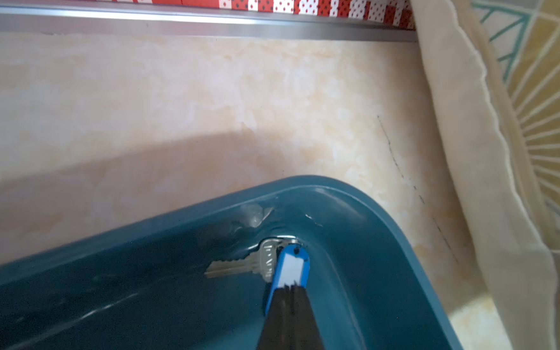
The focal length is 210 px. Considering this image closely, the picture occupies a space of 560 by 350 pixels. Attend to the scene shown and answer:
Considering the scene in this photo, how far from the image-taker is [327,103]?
0.209 m

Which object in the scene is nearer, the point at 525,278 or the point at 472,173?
the point at 525,278

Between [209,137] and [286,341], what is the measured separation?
0.139 meters

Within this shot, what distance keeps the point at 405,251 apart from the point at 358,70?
20.2 cm

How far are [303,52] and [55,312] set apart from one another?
0.826 ft

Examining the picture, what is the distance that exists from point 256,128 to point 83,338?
15.3 cm

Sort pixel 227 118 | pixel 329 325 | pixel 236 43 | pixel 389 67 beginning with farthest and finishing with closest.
1. pixel 389 67
2. pixel 236 43
3. pixel 227 118
4. pixel 329 325

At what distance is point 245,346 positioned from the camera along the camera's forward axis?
4.75 inches

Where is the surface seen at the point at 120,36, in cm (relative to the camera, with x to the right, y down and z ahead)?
(-12.9, -10.4, 17.9)

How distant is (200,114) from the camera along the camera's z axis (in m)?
0.172

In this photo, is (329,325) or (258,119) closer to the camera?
(329,325)

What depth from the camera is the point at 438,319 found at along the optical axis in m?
0.090

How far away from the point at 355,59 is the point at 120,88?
22.7cm

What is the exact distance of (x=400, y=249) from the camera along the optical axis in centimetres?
9.9

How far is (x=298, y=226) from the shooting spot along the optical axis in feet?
0.454

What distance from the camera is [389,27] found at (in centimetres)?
31.7

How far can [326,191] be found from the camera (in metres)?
0.102

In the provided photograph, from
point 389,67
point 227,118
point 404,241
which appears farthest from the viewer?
point 389,67

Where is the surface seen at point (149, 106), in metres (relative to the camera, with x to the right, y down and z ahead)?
(-0.097, -0.047, 0.164)

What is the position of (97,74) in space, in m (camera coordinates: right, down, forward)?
(-0.133, -0.069, 0.163)

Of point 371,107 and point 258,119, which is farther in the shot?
point 371,107

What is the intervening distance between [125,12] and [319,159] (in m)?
0.221

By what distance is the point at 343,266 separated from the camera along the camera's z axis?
0.137 metres
